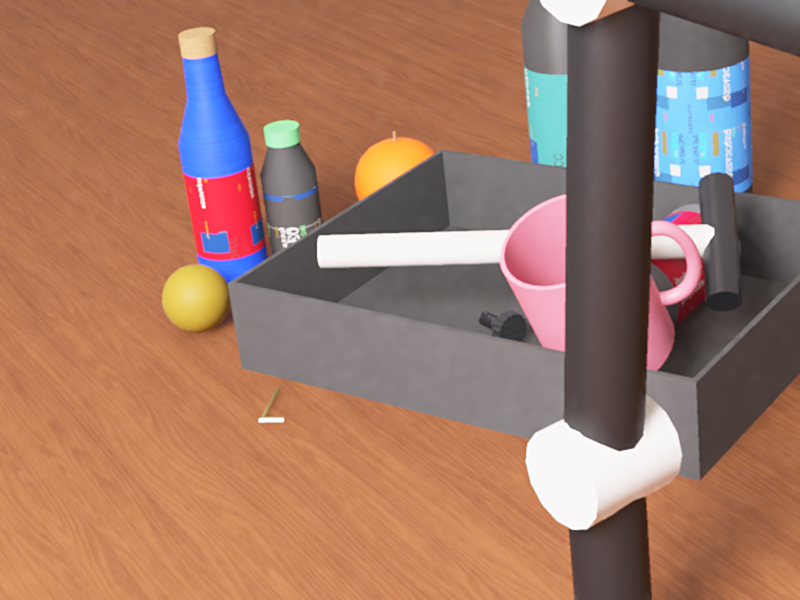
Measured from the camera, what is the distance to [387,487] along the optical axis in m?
1.211

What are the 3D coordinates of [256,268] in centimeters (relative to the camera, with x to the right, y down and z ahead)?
(-11.3, -2.5, 138.5)

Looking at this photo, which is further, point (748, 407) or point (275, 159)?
point (275, 159)

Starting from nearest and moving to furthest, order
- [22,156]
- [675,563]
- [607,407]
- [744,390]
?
[607,407] < [675,563] < [744,390] < [22,156]

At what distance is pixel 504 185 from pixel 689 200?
0.181 metres

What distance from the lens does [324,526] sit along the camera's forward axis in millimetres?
1175

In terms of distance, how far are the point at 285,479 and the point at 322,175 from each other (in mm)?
583

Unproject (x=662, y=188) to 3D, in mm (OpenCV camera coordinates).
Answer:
(217, -92, 1454)

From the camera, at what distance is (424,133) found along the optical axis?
183.9cm

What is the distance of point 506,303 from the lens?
1.445 meters

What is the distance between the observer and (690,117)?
1467 mm

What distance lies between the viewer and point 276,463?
4.122 ft

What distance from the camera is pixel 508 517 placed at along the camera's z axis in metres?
1.160

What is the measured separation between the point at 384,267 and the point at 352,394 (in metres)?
0.220

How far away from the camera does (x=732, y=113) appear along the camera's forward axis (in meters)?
1.470

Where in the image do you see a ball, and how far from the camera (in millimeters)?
[196,298], 1430 millimeters

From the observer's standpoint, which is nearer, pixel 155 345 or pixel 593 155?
pixel 593 155

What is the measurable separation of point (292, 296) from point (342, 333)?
50 mm
